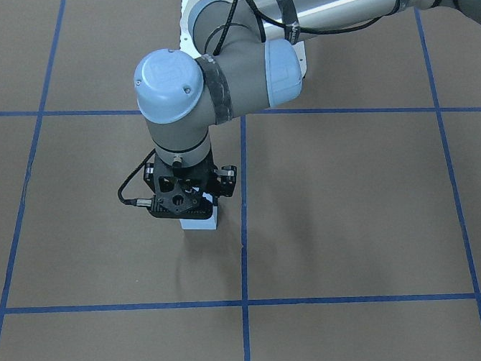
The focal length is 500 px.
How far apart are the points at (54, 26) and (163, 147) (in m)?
0.66
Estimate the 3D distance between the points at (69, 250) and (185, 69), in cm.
45.6
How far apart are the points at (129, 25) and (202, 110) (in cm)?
64.7
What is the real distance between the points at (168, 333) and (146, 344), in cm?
3.8
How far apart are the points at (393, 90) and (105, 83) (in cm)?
59.2
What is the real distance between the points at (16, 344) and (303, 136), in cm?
62.3
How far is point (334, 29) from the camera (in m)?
0.71
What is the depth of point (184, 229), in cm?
88.2
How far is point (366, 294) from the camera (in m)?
0.85
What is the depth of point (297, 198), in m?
0.92
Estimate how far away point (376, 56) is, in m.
1.08
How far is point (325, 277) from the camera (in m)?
0.86
